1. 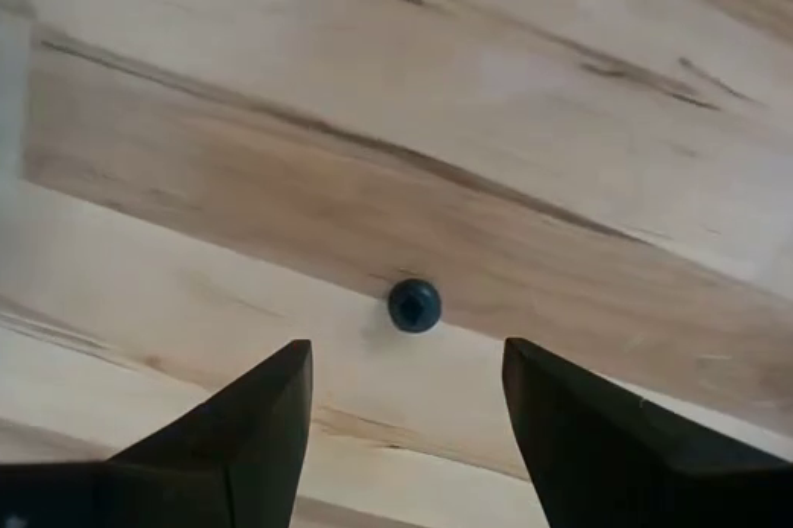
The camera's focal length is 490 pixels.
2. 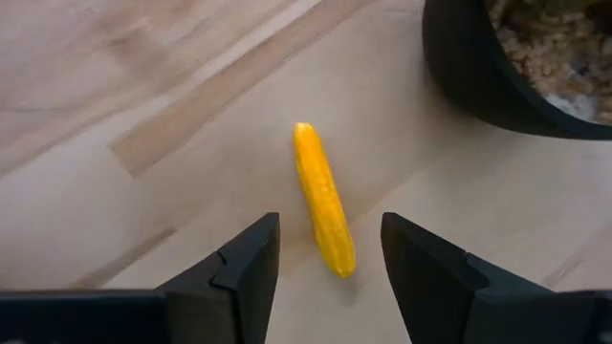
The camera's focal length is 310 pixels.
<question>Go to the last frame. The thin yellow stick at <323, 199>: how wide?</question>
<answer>14 millimetres, roughly.</answer>
